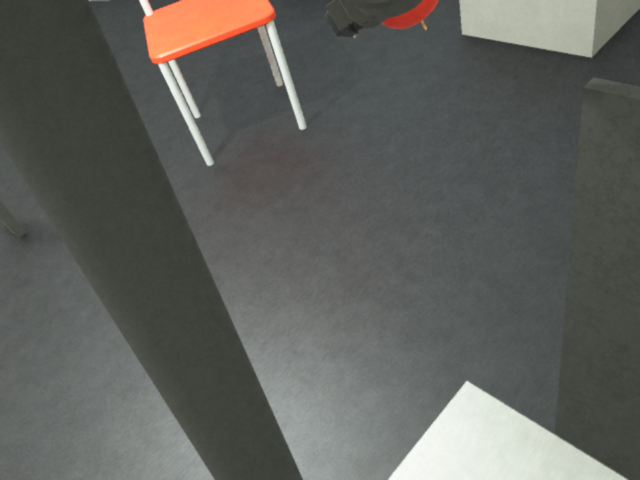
The depth of the spot at pixel [426, 166] exceeds that of the spot at pixel [154, 366] by 163 cm.
For the spot at pixel [130, 139] versus the spot at pixel [346, 266], closer to the camera is the spot at pixel [130, 139].
In camera coordinates, the spot at pixel [126, 168] has a depth of 19 cm.
Of the spot at pixel [240, 314] and the spot at pixel [342, 155], the one with the larger depth is the spot at pixel [342, 155].
Going straight from the spot at pixel [426, 166] to the spot at pixel [130, 139] covers 174 cm.
